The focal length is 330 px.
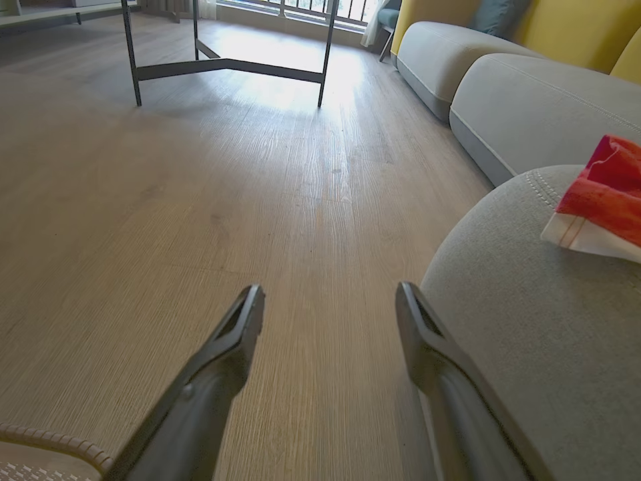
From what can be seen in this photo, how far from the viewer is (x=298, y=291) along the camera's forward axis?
1.852 feet

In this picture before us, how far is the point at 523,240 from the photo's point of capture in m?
0.231

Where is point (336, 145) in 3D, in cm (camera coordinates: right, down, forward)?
(5.5, -31.4, 109.0)

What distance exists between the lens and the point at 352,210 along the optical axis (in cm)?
79.3

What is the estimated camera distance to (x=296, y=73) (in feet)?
4.314

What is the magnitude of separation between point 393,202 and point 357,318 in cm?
40.4

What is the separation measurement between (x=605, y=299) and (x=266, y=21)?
3.353m

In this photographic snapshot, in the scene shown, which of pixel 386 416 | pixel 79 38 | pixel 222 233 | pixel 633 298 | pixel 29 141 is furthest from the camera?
pixel 79 38

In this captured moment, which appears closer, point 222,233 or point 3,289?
point 3,289

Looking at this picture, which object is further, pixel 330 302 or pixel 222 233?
pixel 222 233

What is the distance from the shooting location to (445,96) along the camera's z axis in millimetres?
1414

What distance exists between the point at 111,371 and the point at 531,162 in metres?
0.939

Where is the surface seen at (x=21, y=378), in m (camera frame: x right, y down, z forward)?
(-0.360, 0.166, 0.392)

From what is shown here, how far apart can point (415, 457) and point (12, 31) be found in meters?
2.481

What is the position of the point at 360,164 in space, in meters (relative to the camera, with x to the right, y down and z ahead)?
(0.122, -0.232, 1.005)

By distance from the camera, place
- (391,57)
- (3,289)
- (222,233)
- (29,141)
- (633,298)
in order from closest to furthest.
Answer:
(633,298), (3,289), (222,233), (29,141), (391,57)

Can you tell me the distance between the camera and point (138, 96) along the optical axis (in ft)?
3.590

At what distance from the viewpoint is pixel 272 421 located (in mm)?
395

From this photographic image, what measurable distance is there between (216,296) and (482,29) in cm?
228.8

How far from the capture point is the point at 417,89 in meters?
1.730

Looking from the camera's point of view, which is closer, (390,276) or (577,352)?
(577,352)

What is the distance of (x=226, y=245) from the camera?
0.632 m

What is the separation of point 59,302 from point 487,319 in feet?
1.842
